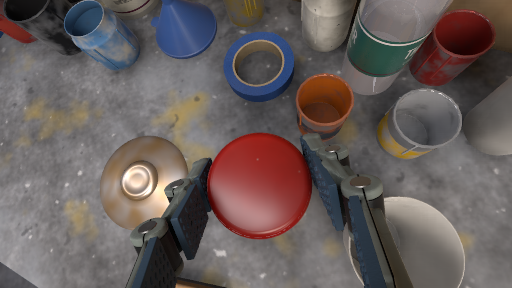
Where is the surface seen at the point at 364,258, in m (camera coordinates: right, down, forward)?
(0.030, 0.032, 0.073)

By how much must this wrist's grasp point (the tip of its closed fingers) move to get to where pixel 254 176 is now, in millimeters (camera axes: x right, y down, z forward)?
(-2, 0, -14)

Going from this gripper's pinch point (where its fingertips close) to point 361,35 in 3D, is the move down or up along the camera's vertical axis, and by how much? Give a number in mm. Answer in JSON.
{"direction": "up", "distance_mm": 141}

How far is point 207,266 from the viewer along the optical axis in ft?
1.221

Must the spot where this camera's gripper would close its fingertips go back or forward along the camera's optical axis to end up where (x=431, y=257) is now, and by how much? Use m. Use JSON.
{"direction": "forward", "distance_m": 0.104}

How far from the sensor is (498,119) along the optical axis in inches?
11.44

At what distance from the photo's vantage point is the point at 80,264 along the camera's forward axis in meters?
0.401

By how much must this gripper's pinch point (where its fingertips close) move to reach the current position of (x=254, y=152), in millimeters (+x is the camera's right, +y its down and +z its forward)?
(-2, -14, -10)

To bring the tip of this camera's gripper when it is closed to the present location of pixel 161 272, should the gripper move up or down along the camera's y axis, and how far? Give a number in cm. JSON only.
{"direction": "down", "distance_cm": 3.0}

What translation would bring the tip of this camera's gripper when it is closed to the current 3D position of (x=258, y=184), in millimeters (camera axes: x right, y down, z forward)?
(0, 4, -16)

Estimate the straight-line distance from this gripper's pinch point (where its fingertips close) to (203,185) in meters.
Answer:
0.035

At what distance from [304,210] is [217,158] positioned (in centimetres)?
6.0

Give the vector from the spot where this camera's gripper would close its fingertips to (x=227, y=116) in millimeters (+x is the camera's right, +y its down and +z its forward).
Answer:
(-48, -64, 256)

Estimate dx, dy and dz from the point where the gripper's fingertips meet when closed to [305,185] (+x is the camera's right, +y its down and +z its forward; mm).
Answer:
(27, 4, -20)

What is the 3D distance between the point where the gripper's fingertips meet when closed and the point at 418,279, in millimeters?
230

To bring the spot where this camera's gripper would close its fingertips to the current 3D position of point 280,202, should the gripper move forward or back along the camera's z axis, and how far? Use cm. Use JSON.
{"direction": "back", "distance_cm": 2.0}

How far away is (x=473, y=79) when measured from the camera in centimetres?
38.1

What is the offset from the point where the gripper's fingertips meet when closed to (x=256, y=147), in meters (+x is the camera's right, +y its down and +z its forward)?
(-0.001, -0.017, -0.009)

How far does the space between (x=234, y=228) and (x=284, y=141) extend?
0.192ft

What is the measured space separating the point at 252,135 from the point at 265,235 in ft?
0.194
